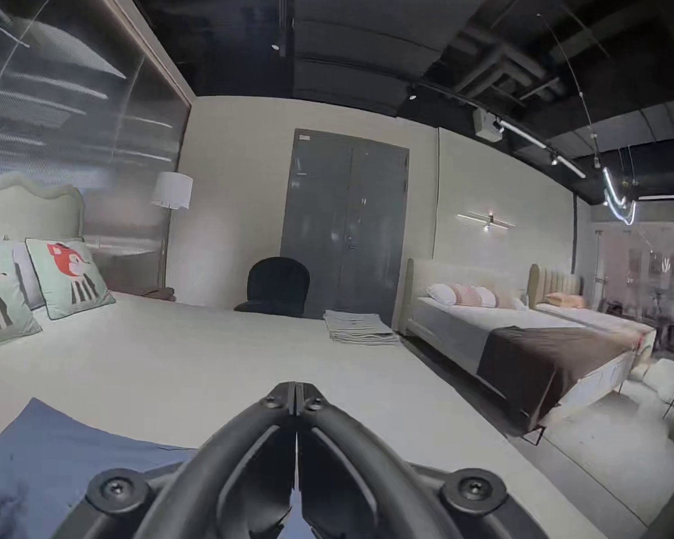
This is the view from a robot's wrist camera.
Identify whichever of the point at (202,200) and the point at (100,357) lies farther from the camera.
A) the point at (202,200)
B) the point at (100,357)
A
Identify whichever of the point at (121,458) and the point at (363,228) lies farther from the camera.
A) the point at (121,458)
B) the point at (363,228)
B
Identify whichever of the point at (154,362) and the point at (189,184) lies farther from the camera.
A) the point at (154,362)
B) the point at (189,184)
B
Not the pixel distance, the real one: how far is the point at (363,228) from the point at (154,362)?
A) 1.68 m
B) 0.68 m
C) 2.63 m
D) 1.07 m
C
